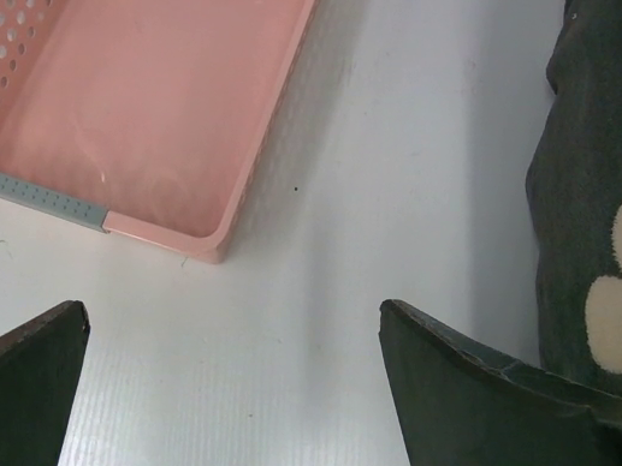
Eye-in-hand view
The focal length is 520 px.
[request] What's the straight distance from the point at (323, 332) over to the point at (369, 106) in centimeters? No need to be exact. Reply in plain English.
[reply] Roughly 17cm.
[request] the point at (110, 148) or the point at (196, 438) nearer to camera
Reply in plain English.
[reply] That's the point at (196, 438).
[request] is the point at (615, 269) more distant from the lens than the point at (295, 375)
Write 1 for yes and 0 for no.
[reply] 0
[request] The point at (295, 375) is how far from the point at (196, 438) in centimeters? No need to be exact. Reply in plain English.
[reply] I get 7cm.
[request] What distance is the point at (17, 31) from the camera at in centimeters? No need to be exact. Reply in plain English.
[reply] 35cm.
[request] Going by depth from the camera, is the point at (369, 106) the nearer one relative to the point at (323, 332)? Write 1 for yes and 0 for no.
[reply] 0
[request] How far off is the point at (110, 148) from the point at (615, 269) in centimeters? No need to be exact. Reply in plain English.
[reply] Roughly 31cm.
